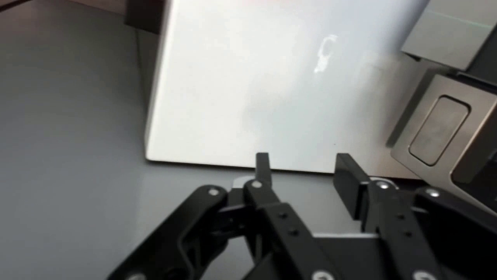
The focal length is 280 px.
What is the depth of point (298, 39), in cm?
24.2
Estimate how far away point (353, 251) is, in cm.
8.9
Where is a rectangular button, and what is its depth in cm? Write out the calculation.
Location: (440, 130)
Edge pixels: (418, 158), (456, 101)
Span in the image = √((456 − 418)² + (158 − 101)²) = 69 px
True span ≈ 6.4 cm
Depth = focal length × true span ÷ span in the image = 280 × 6.4 ÷ 69 = 26.0 cm
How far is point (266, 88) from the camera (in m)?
0.255
